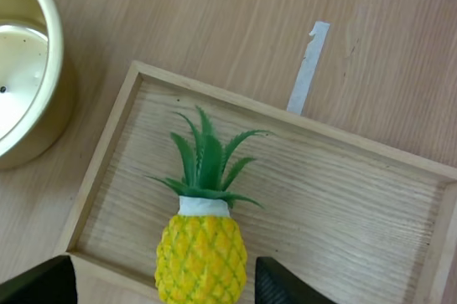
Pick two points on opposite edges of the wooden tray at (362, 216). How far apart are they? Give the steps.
Actual size ~ 26.2 cm
Edges: (89, 164), (445, 284)
Apparent size = sqrt((445 - 89)**2 + (284 - 164)**2) = 376 px
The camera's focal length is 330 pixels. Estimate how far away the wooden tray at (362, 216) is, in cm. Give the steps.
Depth = focal length * actual size / apparent size = 330 * 26.2 / 376 = 23.0 cm
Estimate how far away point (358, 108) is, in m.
0.259
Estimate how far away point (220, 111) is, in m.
0.255
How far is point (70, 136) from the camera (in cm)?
27.0
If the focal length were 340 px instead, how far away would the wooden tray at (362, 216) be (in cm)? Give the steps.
Depth = focal length * actual size / apparent size = 340 * 26.2 / 376 = 23.7 cm
